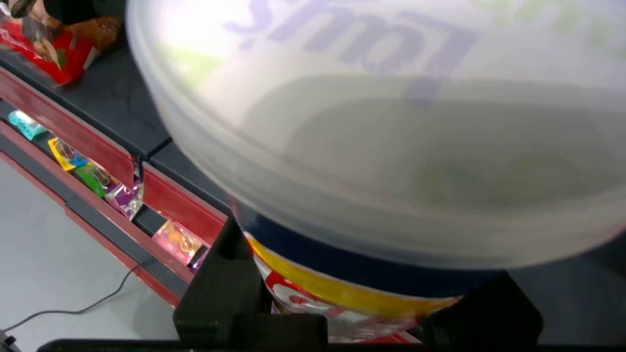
- I want to know how far the surface at (604, 296) is from the surface at (103, 259). No need to be exact. Reply in plain English.
- The actual distance between the surface at (604, 296) and the surface at (103, 259) is close to 134 centimetres.
- Let me know the depth of the surface at (103, 259). No need to be exact. Reply in plain English.
- In camera coordinates, the surface at (103, 259) has a depth of 115 centimetres.
- Now find how far the surface at (76, 246) is from the surface at (126, 331). No need to be exact. Reply in plain English.
- A string stretched from the surface at (126, 331) to the surface at (76, 246) would measure 38 centimetres.
- quick check: the surface at (126, 331) or the surface at (53, 25) closer to cam? Reply in plain English.
- Of the surface at (126, 331) and the surface at (53, 25), the lower depth value goes to the surface at (53, 25).
- Is the surface at (76, 246) in front of the surface at (179, 155), as seen from the camera? (Y/N)
- N
- Depth of the surface at (30, 192) from the viewer? No need to be exact. Reply in plain English.
- The estimated depth of the surface at (30, 192) from the camera is 127 centimetres.
- Tell me the distance between the camera and the surface at (604, 296). No need to be exact. Reply in plain English.
- In camera coordinates, the surface at (604, 296) has a depth of 25 centimetres.
- How distant is the surface at (53, 25) from the surface at (179, 155)? No need to be exact. Reply in plain English.
- Taking depth into account, the surface at (179, 155) and the surface at (53, 25) are 23 centimetres apart.
